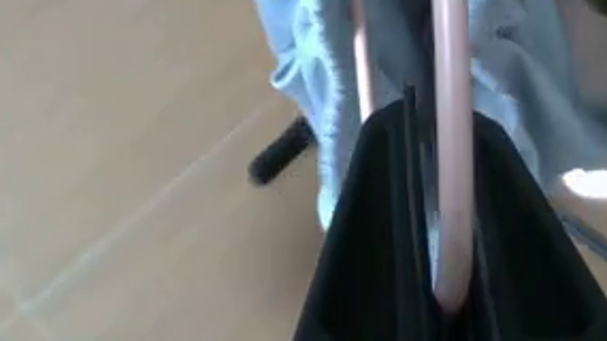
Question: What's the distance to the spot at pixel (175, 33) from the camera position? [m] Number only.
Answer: 1.353

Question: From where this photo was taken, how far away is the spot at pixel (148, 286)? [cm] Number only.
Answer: 113.7

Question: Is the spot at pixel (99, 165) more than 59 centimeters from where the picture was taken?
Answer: yes

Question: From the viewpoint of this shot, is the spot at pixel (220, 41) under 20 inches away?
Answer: no

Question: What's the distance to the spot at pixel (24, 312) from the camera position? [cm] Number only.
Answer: 116.0

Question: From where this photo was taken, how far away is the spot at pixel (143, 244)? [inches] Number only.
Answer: 46.1

